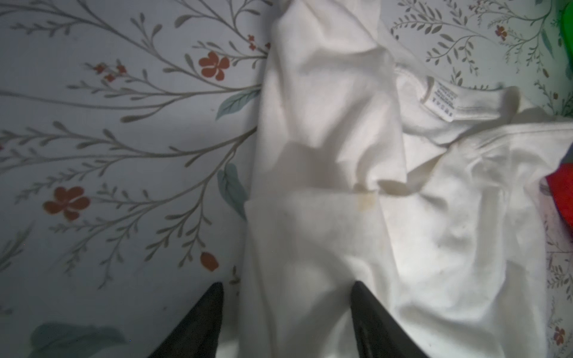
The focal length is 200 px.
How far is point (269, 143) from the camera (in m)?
0.10
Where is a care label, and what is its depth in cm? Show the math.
Location: (440, 102)
Edge pixels: (437, 115), (449, 87)
Span in the image = sqrt((449 - 437)^2 + (115 - 87)^2) = 30 px
True span: about 2.5 cm
Depth = focal length * true span / span in the image = 200 * 2.5 / 30 = 16.7 cm
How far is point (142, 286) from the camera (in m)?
0.09
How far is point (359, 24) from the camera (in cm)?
11.1
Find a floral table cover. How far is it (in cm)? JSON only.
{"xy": [130, 82], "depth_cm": 9.8}
